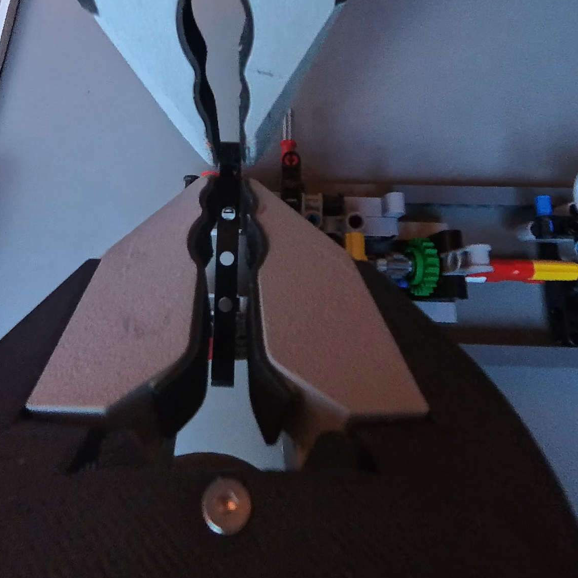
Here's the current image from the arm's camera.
How much extra distance from the camera does pixel (389, 214) have compared with pixel (74, 395)? Roughly is fine. 10 cm
hey which is further back, pixel (527, 435) or pixel (529, 205) pixel (529, 205)
What's the camera depth reading for pixel (374, 440)? Roughly is fine. 7 cm
Compute the depth of pixel (79, 29) in camera coordinates. Roughly is fine. 16 cm
Q: distance between pixel (182, 514) and pixel (527, 435)? Roughly is fine. 5 cm
Range to pixel (182, 514)? Roughly is fine. 5 cm
